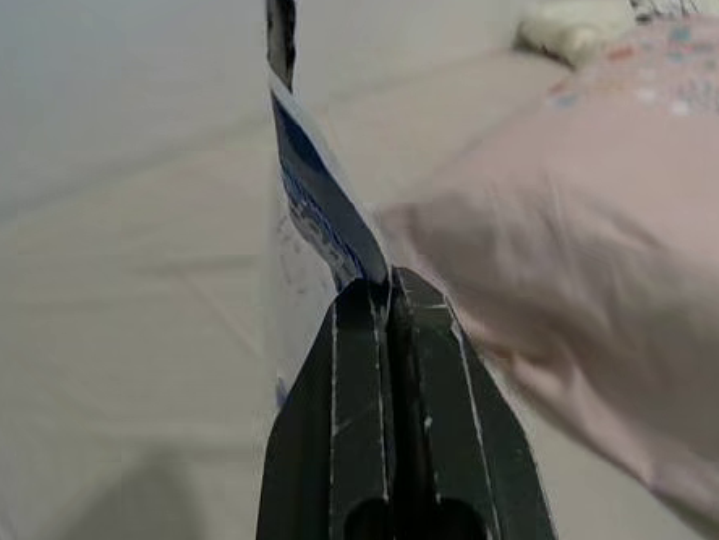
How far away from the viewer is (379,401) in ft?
0.245

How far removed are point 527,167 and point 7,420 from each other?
1.703ft

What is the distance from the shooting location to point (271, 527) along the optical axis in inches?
2.58

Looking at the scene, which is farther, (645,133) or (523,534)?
(645,133)

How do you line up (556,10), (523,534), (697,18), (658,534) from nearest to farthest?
(523,534) → (658,534) → (697,18) → (556,10)

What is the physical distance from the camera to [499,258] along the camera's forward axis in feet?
1.866

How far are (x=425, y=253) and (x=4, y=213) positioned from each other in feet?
1.808

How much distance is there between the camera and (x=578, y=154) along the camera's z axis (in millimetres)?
581

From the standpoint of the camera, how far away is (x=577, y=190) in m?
0.551

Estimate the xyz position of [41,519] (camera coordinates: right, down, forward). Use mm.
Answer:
(-255, 200, 530)

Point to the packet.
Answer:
(310, 205)

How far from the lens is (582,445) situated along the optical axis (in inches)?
21.37

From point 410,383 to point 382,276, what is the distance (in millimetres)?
21

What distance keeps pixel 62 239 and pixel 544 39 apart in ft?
2.711

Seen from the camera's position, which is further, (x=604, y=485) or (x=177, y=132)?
(x=177, y=132)

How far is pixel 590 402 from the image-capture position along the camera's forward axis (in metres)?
0.549

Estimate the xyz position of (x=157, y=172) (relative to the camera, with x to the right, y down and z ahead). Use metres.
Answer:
(-0.266, -0.128, 0.854)

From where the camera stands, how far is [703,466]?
1.642 ft
